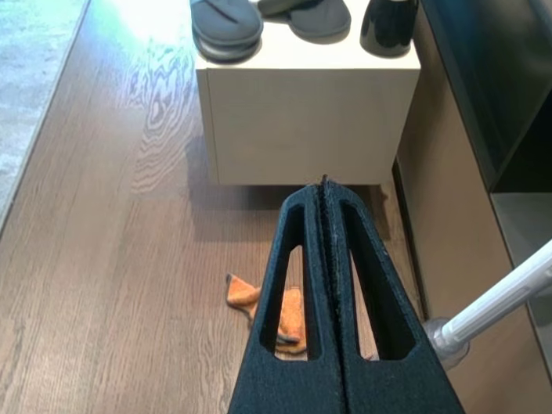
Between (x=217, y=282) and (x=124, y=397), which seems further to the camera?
(x=217, y=282)

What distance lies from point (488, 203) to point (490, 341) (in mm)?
194

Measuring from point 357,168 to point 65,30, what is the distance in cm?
108.6

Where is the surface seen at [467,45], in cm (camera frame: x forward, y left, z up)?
(81.4, -30.9, 26.2)

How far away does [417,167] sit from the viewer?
1.034 m

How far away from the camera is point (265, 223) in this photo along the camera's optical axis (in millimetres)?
1141

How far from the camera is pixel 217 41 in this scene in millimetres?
831

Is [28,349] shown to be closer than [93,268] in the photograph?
Yes

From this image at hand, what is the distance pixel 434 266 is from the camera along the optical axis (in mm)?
929

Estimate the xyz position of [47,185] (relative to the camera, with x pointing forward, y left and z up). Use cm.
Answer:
(119.2, 54.0, 5.2)

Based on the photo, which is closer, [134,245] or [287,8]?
[287,8]

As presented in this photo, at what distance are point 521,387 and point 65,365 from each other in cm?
76.3

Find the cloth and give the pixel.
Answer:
(247, 298)

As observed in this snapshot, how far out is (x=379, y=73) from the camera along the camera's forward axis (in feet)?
2.806

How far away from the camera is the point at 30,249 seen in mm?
1080

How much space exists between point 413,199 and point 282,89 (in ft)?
1.250

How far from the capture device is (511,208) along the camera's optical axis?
0.682m

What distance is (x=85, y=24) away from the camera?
5.246ft
